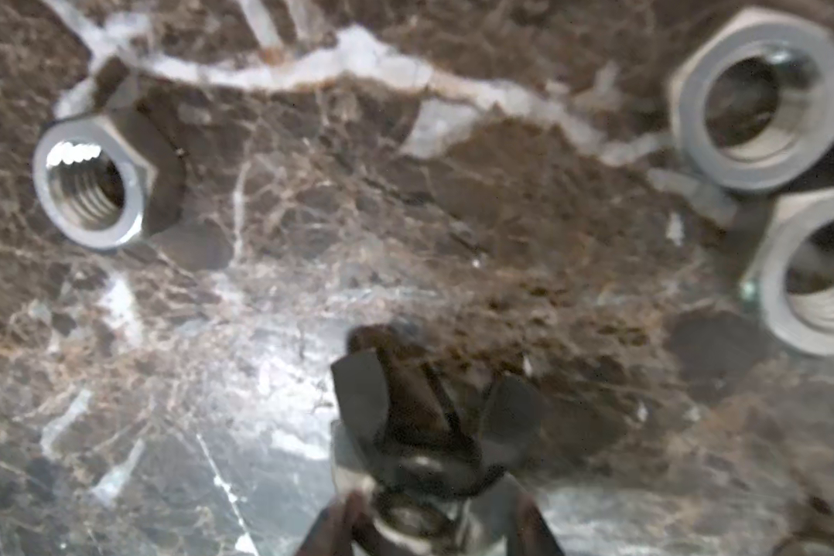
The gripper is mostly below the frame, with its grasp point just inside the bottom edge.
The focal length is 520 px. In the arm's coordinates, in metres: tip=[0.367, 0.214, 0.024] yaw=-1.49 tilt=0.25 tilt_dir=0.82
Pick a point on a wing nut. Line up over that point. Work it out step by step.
Wing nut: pixel (426, 474)
Where the gripper would land: (430, 532)
Offset right in the image ≈ -0.001 m
Offset up in the image ≈ 0.011 m
Image right, in the arm's axes = (cos(yaw), sin(yaw)) = (cos(-1.49), sin(-1.49)) = (0.081, -0.997)
Image up, in the arm's axes = (-sin(yaw), cos(yaw)) = (0.997, 0.081)
Move = offset right * image right + offset up * image up = -0.001 * (0.081, -0.997) + 0.011 * (0.997, 0.081) = (0.011, 0.002) m
New position = tip + move = (0.367, 0.214) + (0.011, 0.002) = (0.378, 0.216) m
Distance to move = sqrt(0.011^2 + 0.002^2) = 0.011 m
Lined up before the move (within 0.02 m)? 0.011 < 0.02, so yes
